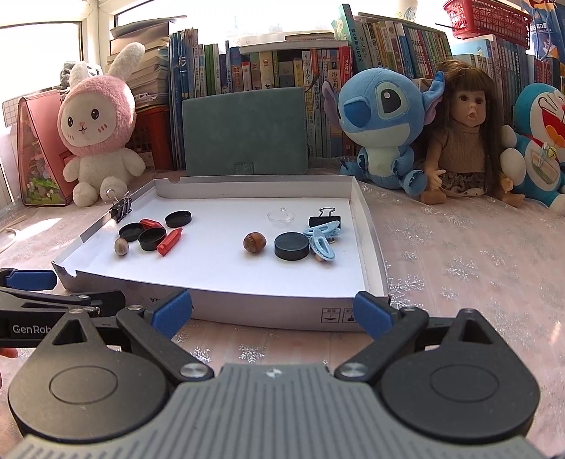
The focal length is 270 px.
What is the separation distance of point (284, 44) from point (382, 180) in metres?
0.304

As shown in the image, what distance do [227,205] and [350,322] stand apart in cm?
24.6

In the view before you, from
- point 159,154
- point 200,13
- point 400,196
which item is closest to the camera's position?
point 400,196

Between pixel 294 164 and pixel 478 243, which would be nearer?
pixel 478 243

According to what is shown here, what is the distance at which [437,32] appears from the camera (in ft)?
1.258

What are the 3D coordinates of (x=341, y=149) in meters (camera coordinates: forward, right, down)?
(0.515, 0.118, -0.158)

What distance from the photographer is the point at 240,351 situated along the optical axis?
170 mm

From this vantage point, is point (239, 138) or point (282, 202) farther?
point (239, 138)

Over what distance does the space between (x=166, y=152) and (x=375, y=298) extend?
20.54 inches

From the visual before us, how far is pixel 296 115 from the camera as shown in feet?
1.365

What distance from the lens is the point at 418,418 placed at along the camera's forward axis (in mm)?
38

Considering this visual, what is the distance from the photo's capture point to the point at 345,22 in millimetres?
401

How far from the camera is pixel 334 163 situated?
0.473 metres

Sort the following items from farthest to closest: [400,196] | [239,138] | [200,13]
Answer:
[200,13] → [239,138] → [400,196]

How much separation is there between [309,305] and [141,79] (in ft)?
1.675

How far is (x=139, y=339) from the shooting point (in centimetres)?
6.5

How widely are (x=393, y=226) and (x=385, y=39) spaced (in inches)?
15.54

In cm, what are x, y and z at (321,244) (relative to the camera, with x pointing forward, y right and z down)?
(25.8, 3.7, 1.4)

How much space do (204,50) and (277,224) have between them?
0.388 metres

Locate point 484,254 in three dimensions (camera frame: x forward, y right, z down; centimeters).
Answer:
(24.3, 22.5, 2.9)

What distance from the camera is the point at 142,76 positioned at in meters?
0.416

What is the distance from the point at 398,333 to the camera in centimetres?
7.2

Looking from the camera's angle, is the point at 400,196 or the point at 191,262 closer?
the point at 191,262
